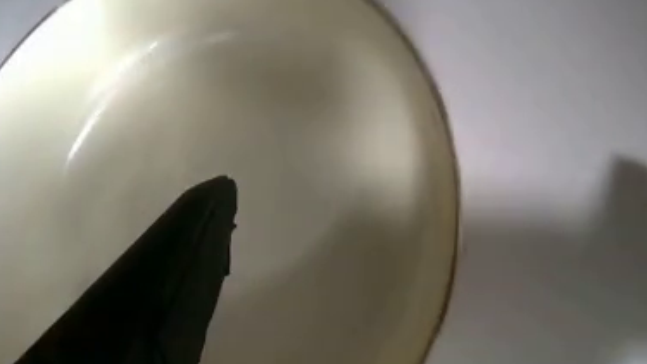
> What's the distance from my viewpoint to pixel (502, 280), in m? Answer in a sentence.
The distance between the lens and pixel (502, 280) is 0.141 meters.
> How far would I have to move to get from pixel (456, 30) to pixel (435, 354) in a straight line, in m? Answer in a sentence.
The distance from pixel (456, 30) to pixel (435, 354) is 0.091 meters.
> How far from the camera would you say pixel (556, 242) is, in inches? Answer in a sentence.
Pixel (556, 242) appears at a camera distance of 5.4 inches.
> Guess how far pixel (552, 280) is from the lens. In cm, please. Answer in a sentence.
Pixel (552, 280) is at a depth of 13.6 centimeters.
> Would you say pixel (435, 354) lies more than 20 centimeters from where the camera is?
no
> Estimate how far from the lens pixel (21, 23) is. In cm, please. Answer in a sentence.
From the lens, pixel (21, 23) is about 22.7 centimeters away.
